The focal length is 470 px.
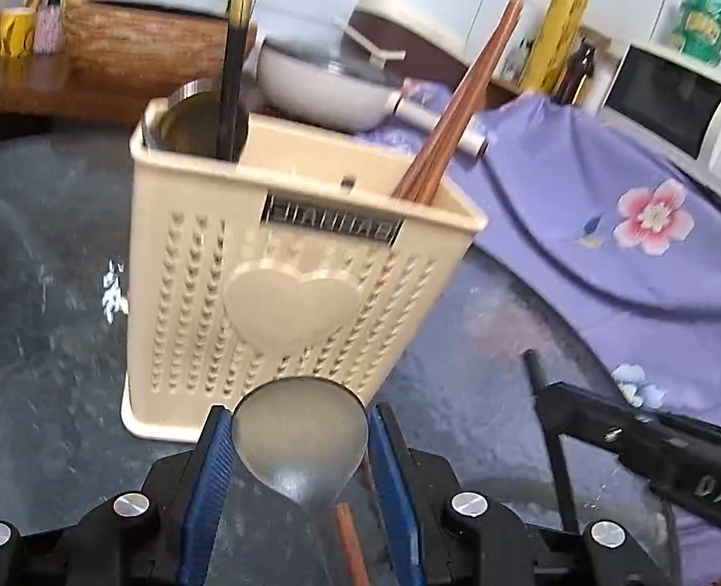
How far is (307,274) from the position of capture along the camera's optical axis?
183 millimetres

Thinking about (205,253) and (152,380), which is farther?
(152,380)

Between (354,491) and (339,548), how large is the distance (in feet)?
0.126

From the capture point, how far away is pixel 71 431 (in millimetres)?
205

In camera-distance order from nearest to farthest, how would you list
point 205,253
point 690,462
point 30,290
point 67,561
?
point 67,561 < point 690,462 < point 205,253 < point 30,290

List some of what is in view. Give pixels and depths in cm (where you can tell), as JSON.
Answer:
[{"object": "grey metal spoon", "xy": [300, 443]}, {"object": "cream perforated plastic holder", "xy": [297, 289], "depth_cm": 18.4}]

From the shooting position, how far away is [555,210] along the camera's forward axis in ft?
2.807

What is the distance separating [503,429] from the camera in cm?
33.5

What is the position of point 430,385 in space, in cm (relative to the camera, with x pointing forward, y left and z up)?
(34.7, -5.3, -6.9)

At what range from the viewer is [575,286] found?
2.500ft

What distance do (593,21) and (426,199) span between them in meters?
1.313

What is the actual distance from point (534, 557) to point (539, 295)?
53.2 centimetres

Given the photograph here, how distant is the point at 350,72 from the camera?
76.3 centimetres

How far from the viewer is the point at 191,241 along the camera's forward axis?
0.160m

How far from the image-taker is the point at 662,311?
66.8cm

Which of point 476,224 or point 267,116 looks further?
point 267,116

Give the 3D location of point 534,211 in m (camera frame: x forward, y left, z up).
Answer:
(0.837, -0.329, 0.150)

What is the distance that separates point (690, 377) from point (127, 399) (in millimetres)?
748
